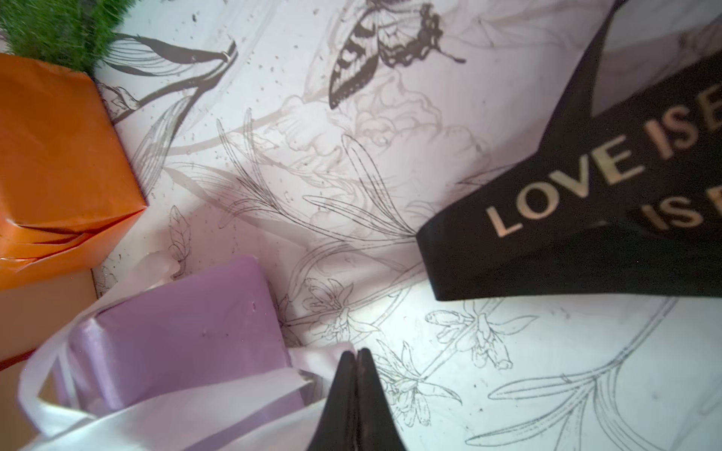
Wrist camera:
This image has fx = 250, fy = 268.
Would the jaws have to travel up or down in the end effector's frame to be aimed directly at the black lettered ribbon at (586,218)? up
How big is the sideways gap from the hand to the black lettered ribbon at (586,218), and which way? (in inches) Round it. right 3
